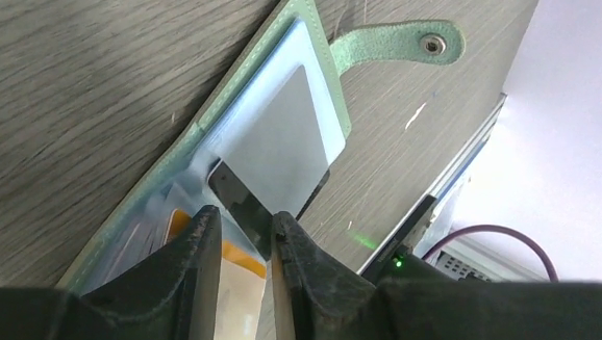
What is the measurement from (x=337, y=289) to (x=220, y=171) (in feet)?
0.265

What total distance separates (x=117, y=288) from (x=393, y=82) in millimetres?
217

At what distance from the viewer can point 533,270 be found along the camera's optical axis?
0.736 m

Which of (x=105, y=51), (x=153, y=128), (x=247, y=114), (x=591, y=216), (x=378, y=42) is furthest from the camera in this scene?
(x=591, y=216)

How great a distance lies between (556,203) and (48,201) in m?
0.705

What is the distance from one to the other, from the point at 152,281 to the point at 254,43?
0.085 m

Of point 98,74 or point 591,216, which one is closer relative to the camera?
point 98,74

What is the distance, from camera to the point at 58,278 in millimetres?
120

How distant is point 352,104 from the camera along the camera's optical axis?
229mm

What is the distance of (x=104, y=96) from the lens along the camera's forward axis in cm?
10.4

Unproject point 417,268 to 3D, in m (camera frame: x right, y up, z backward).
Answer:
(0.110, -0.094, -0.448)

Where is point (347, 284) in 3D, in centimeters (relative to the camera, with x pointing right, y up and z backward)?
(0.8, -2.0, -8.2)

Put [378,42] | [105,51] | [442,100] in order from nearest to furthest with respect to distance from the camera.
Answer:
[105,51] < [378,42] < [442,100]

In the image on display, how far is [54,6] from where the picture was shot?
8.4 centimetres

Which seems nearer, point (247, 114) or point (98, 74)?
point (98, 74)

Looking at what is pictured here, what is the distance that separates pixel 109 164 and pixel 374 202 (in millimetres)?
260

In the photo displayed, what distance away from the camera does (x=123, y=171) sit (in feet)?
0.398

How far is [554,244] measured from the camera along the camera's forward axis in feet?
2.339

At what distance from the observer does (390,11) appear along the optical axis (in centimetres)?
21.4

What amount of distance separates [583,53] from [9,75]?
59.4cm

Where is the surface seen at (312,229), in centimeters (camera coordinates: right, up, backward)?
(0.6, -3.5, -27.0)

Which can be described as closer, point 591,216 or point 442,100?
point 442,100

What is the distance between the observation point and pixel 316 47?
0.534ft
